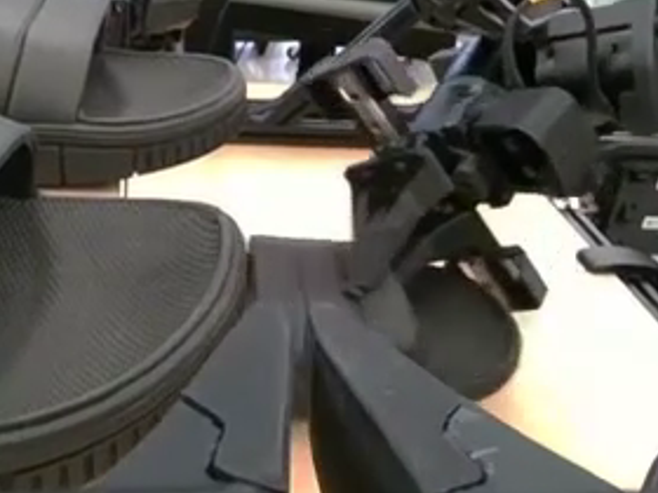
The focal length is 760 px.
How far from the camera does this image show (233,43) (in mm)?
1058

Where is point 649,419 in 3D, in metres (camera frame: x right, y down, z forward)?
(0.174, 0.094, 0.452)

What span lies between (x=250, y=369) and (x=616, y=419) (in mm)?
409

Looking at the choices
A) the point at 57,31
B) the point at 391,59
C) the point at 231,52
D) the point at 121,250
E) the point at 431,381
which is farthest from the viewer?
the point at 231,52

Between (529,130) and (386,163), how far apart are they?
7.6 centimetres

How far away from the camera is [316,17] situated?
0.992m

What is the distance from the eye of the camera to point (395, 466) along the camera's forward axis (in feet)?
0.226

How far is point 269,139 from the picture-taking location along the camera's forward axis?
2.425 feet

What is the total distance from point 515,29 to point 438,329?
18.0 centimetres

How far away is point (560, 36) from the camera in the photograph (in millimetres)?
447

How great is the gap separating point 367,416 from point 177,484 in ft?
0.075

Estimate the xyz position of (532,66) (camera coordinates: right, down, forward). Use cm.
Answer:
(11.9, -10.7, 46.4)

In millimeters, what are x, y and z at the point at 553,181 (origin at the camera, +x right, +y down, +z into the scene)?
(115, -34, 414)

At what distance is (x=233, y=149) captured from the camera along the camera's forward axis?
716 millimetres

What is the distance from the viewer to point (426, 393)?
78mm

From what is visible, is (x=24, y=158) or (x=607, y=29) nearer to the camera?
(x=24, y=158)

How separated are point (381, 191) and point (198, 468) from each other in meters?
0.376

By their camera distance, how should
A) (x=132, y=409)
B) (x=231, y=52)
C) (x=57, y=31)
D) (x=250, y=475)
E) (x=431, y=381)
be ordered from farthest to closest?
1. (x=231, y=52)
2. (x=57, y=31)
3. (x=132, y=409)
4. (x=431, y=381)
5. (x=250, y=475)

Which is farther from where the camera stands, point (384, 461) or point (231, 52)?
point (231, 52)

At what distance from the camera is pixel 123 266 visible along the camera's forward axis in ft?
0.622

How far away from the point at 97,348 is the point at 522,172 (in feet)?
1.026

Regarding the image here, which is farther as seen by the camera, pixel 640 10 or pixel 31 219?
pixel 640 10

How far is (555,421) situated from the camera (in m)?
0.438
